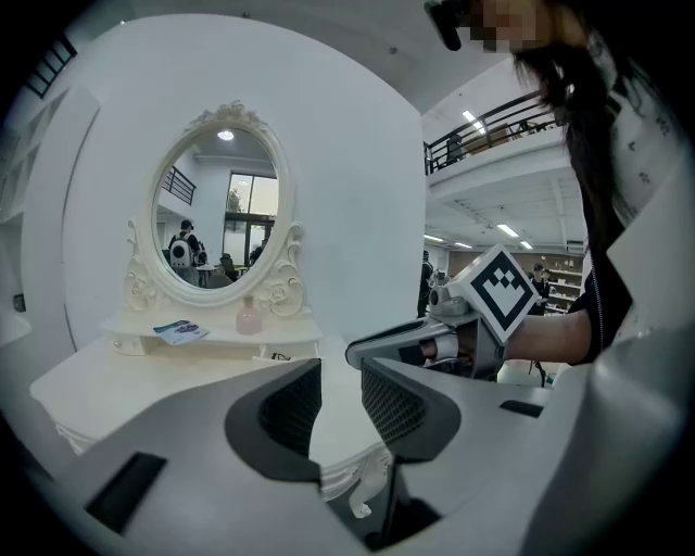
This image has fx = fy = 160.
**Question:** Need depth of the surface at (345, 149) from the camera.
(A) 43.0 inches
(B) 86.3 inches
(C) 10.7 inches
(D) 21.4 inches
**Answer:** (D) 21.4 inches

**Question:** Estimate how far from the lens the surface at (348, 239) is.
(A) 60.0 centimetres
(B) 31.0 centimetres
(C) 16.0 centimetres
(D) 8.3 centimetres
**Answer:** (A) 60.0 centimetres

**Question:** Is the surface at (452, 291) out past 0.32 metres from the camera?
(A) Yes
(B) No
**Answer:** (B) No

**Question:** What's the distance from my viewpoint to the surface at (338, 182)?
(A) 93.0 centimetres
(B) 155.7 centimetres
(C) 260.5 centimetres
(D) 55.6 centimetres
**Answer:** (D) 55.6 centimetres

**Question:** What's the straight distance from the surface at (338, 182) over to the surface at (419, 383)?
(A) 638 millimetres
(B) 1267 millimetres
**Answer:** (A) 638 millimetres

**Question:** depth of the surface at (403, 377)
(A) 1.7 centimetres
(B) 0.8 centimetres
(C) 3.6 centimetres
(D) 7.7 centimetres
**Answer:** (D) 7.7 centimetres

